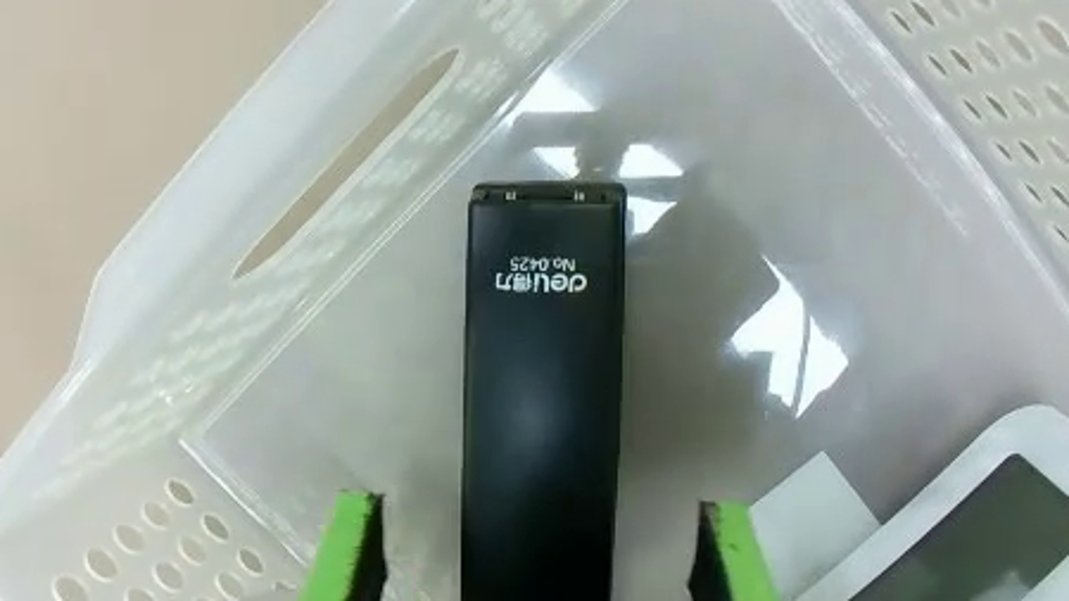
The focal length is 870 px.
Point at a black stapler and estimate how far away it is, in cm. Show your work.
Position in the image: (540, 476)
Opposite edges: (461, 476), (615, 479)
Size in pixels = √((615 - 461)² + (479 - 476)²) = 154 px
Actual size ≈ 2.8 cm
Depth = focal length × actual size / size in pixels = 870 × 2.8 / 154 = 15.8 cm
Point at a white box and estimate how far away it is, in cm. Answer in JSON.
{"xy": [1022, 580], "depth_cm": 12.8}
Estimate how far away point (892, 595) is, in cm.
15.7
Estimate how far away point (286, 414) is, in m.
0.21
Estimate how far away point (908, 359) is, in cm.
17.1
